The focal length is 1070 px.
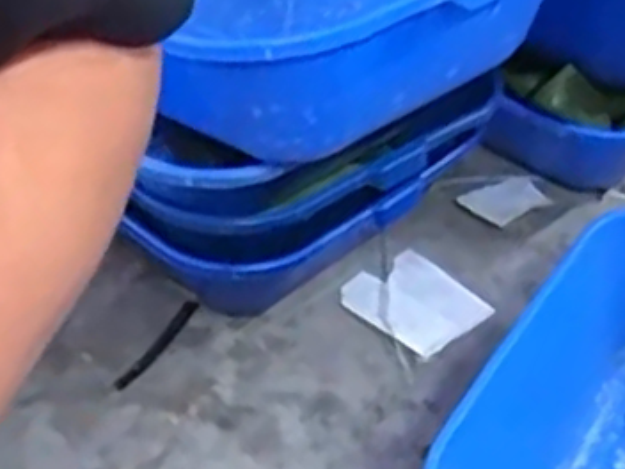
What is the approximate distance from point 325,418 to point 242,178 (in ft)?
1.11

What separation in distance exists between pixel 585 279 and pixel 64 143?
0.92 meters

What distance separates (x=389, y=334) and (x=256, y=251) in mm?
255

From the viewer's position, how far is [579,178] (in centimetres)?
156.2

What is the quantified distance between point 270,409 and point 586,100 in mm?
576

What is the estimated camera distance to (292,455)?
1180 mm

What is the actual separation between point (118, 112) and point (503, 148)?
4.372ft

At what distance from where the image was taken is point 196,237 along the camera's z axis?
1137 mm

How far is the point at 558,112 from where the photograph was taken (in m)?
1.39

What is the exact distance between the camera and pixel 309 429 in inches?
47.34

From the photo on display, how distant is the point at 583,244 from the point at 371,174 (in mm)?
242

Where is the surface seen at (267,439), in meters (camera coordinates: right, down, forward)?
(-0.049, 0.225, 1.190)

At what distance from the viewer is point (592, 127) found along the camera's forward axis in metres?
1.40

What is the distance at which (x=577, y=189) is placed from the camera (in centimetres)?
157.3

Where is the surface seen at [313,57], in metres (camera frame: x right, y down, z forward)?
(0.001, -0.150, 0.898)

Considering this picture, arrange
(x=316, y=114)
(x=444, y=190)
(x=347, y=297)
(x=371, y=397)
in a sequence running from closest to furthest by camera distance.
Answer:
(x=316, y=114), (x=371, y=397), (x=347, y=297), (x=444, y=190)

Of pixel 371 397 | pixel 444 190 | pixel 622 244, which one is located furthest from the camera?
pixel 444 190

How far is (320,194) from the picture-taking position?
119.6 cm

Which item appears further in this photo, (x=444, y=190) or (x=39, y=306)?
(x=444, y=190)

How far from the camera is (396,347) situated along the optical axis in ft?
4.28

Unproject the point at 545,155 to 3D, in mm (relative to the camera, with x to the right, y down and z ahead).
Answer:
(344, -116, 1556)

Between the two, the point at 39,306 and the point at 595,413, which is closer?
the point at 39,306
